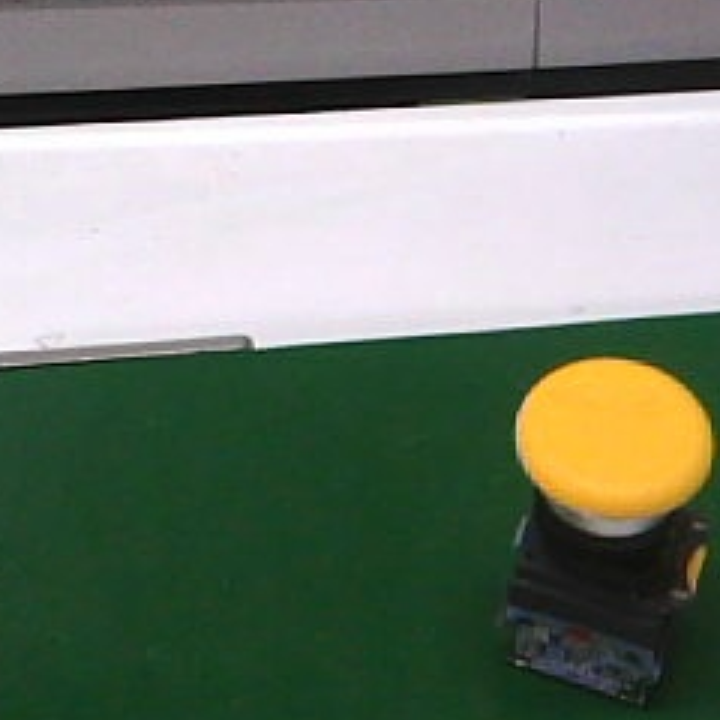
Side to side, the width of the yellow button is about 3.8 cm.
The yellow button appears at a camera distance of 28.6 cm.
